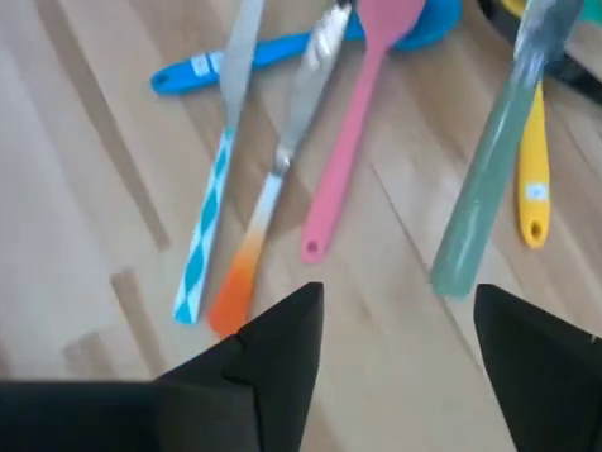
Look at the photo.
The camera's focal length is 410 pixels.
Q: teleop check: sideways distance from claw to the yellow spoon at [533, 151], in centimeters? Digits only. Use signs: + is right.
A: +9.2
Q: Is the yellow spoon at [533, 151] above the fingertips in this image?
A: yes
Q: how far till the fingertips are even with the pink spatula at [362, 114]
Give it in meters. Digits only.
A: 0.165
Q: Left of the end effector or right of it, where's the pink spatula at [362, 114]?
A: left
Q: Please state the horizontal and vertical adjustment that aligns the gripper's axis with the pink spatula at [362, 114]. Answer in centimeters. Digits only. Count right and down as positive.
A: (-1.1, -3.3)
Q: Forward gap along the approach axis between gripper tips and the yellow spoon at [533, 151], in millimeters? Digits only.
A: 154
